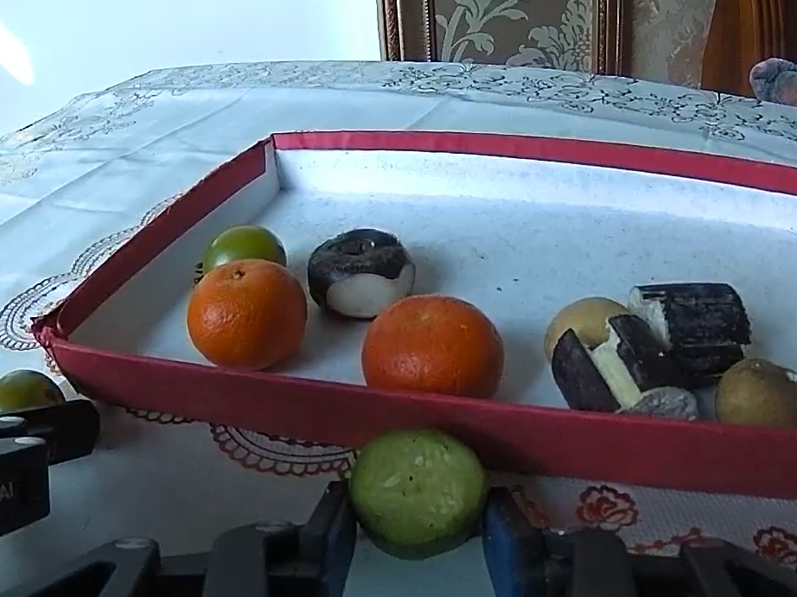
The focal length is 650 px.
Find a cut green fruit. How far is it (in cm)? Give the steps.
Pixel: (416, 484)
Endpoints: (398, 431), (441, 551)
Span in pixels = sqrt((441 - 398)^2 + (551 - 431)^2) = 127 px
Actual span: about 2.8 cm
Depth = focal length * actual span / span in pixels = 650 * 2.8 / 127 = 14.3 cm
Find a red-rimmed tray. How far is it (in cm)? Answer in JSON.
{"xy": [521, 226], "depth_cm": 30.6}
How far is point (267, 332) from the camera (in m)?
0.215
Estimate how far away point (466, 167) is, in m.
0.326
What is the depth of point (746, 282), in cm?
25.7
